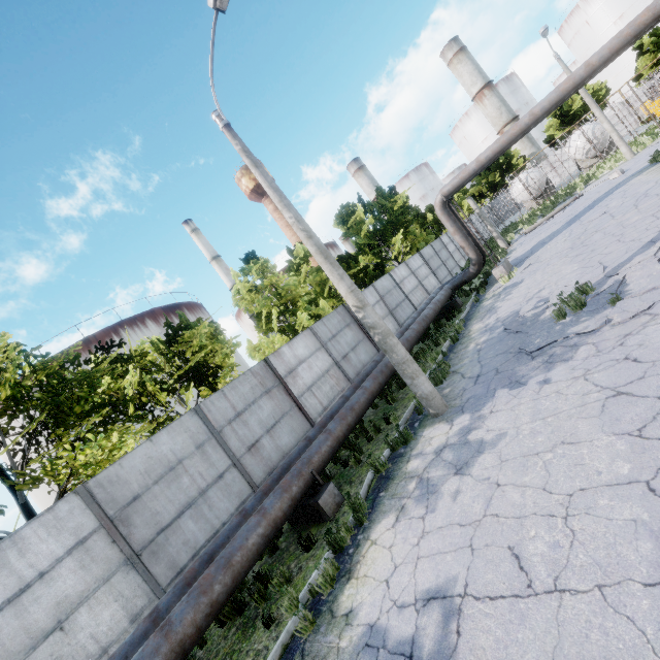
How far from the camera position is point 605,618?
269 cm

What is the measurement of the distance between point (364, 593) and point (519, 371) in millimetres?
5225

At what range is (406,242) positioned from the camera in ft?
88.4

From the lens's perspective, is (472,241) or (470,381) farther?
(472,241)

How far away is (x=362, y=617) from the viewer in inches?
168

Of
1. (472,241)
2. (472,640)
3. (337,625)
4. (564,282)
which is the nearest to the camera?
(472,640)

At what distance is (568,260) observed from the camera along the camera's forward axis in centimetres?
1180

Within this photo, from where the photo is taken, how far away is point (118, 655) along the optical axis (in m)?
4.88

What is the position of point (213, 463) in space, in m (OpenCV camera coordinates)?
(-3.07, 3.53, 8.73)

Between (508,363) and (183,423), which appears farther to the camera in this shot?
(183,423)

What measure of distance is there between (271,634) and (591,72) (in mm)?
18945

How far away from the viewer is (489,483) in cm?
486

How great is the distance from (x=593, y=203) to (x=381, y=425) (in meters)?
17.7

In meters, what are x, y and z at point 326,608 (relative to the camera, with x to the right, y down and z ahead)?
(-0.05, 4.06, 4.80)

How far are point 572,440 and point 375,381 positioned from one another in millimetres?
5696

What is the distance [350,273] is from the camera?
22.2 meters

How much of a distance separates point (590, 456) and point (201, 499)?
805 centimetres

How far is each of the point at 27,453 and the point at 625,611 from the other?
11335mm

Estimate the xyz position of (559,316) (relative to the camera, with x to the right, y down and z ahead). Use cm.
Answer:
(554, -34, 797)

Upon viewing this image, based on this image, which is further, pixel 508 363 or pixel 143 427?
pixel 143 427

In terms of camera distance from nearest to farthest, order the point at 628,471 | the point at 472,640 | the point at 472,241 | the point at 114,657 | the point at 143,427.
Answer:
the point at 472,640 → the point at 628,471 → the point at 114,657 → the point at 143,427 → the point at 472,241

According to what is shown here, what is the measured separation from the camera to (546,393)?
585 centimetres

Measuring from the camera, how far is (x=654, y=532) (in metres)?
2.98
